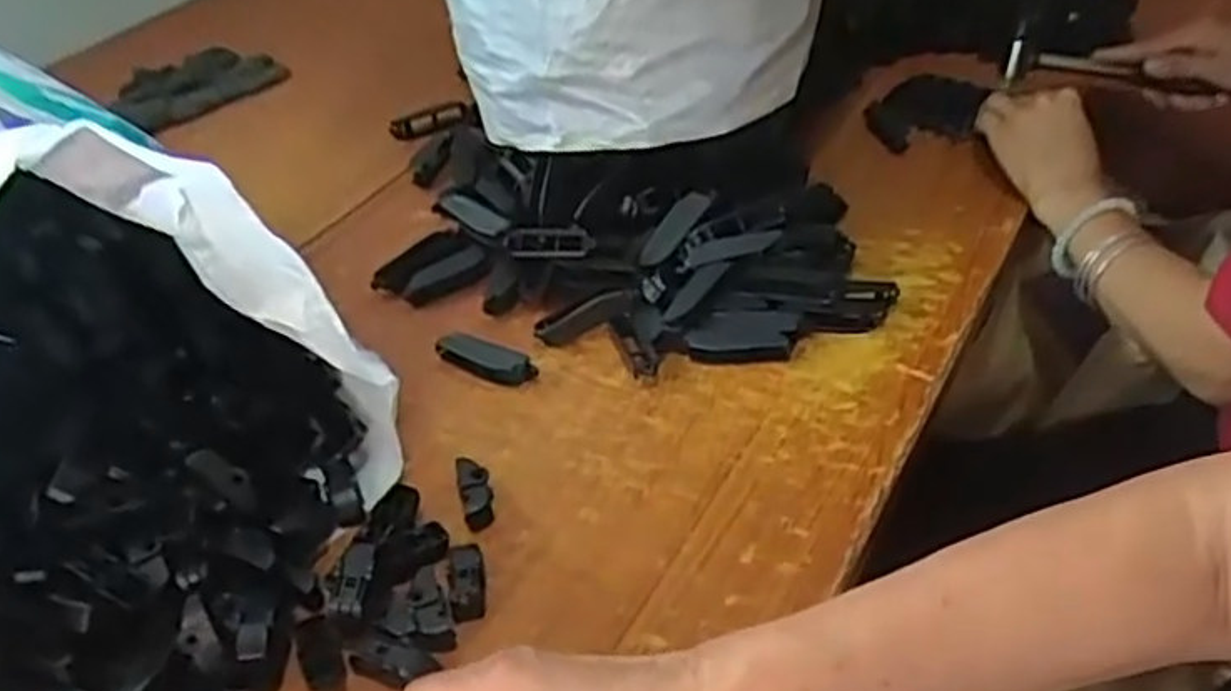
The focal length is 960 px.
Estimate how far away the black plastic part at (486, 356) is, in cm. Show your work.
Edges: (436, 340), (535, 377)
Actual span ≈ 7.0 cm
Apparent span = √((535 − 436)² + (377 − 340)²) = 106 px
Distance = focal length × actual span / apparent span = 960 × 7.0 / 106 = 63.4 cm
